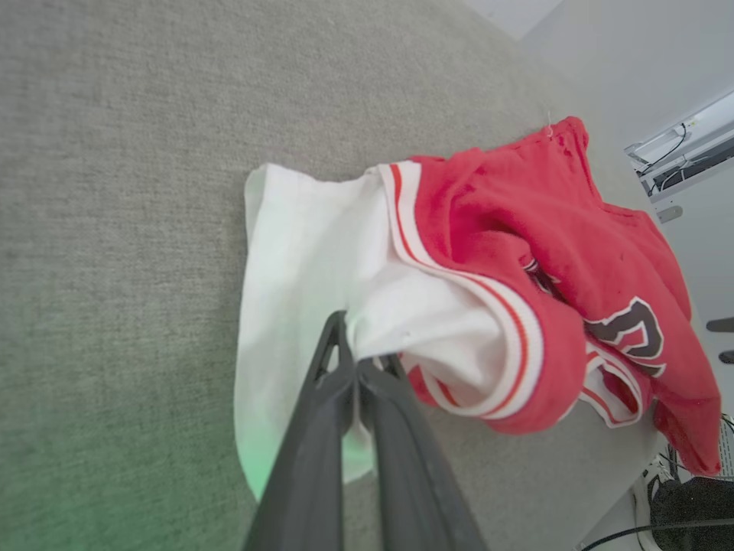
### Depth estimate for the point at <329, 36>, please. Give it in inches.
7.3 inches.

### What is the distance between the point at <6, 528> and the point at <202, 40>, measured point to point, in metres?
0.163 metres.

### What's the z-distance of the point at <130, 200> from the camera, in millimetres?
110 millimetres.

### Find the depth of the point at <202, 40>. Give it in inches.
5.6 inches.

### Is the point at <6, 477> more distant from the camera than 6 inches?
No.

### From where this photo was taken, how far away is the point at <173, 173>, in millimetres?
119 millimetres.

